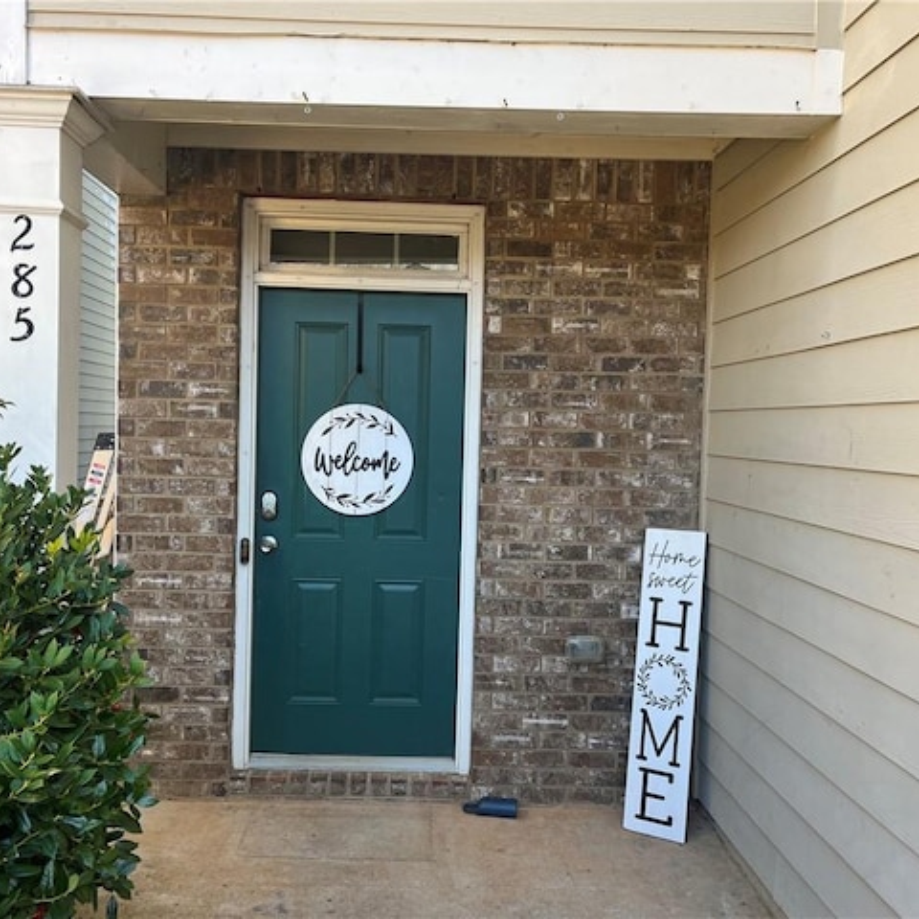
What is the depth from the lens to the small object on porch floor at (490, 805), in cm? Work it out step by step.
Edge pixels: (463, 804), (519, 809)
Real span across the line of sight: about 22.7 cm
Apparent span = sqrt((519 - 463)^2 + (809 - 804)^2) = 56 px
Focal length: about 840 px
Distance from the camera = focal length * real span / apparent span = 840 * 22.7 / 56 = 340.5 cm
